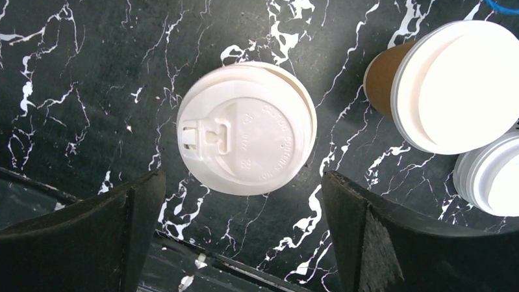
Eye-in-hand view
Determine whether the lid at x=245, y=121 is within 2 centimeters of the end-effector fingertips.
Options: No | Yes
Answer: No
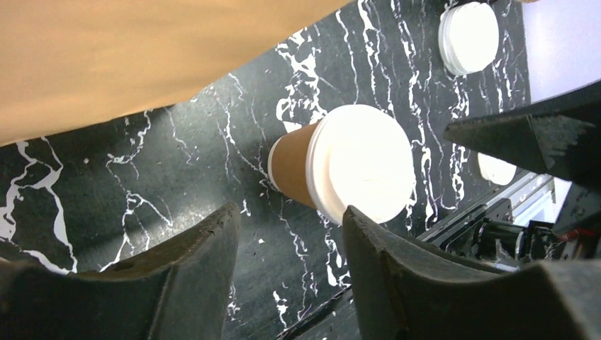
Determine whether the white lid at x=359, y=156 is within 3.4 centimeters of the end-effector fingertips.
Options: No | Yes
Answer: No
